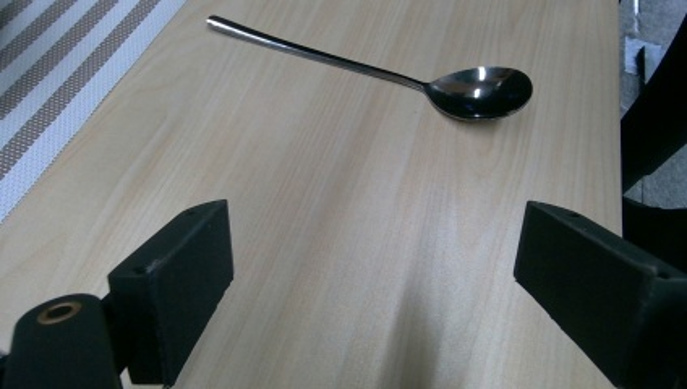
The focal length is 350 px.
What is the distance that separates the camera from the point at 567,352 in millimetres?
142

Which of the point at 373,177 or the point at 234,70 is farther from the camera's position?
the point at 234,70

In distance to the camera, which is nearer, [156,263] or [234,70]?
[156,263]

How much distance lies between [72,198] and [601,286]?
0.647ft

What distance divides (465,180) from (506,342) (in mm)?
75

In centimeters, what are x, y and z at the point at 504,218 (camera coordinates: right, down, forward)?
(7.6, 1.1, 16.6)

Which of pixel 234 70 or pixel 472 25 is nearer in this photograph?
pixel 234 70

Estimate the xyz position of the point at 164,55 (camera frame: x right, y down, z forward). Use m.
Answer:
(-0.102, -0.079, 0.199)

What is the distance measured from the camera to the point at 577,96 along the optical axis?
202mm

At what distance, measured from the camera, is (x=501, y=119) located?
0.629ft

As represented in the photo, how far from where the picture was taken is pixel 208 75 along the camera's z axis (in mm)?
195

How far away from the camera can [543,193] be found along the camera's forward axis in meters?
0.173

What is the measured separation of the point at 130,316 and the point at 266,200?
103mm

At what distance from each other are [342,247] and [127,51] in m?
0.167

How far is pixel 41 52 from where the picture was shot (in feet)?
0.638

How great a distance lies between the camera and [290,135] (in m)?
0.180

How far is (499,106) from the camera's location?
6.86 inches

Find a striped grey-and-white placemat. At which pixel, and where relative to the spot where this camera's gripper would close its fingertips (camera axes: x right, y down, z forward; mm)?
(49, 89), offset (-165, -63, 70)
